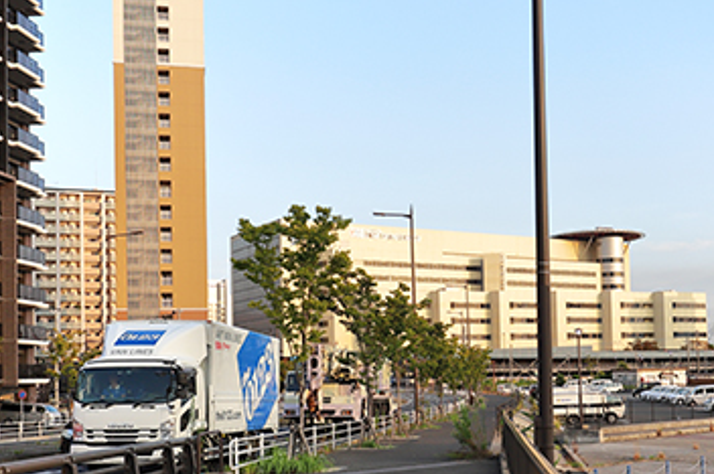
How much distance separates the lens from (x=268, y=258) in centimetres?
3509

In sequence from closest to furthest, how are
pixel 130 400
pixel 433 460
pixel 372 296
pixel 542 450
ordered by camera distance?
pixel 542 450
pixel 130 400
pixel 433 460
pixel 372 296

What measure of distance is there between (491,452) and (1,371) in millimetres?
45229

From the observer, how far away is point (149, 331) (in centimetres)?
2267

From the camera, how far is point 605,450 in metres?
40.7

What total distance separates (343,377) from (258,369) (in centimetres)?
2246

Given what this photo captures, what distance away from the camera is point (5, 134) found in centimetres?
6810

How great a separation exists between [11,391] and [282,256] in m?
36.9

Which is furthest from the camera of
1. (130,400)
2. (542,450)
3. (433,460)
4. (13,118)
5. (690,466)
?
(13,118)

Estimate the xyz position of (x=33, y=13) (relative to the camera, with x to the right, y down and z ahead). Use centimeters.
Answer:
(-2412, -1674, 7414)

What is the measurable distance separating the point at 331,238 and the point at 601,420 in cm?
2834

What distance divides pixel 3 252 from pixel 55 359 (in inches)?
387

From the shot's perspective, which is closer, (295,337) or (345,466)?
(345,466)

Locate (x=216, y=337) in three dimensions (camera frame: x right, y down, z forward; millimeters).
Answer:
(-3526, 2548, 23914)

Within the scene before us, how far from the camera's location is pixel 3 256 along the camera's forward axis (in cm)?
6547

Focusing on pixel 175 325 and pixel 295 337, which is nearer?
pixel 175 325

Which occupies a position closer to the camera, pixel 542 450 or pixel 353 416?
pixel 542 450

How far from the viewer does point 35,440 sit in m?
40.6

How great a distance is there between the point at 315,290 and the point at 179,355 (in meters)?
12.6

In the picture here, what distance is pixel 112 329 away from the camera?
22963mm

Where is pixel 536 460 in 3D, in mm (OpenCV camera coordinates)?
(1825, 2283, 9287)

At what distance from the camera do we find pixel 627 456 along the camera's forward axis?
37.1 meters

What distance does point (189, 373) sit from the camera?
2180cm
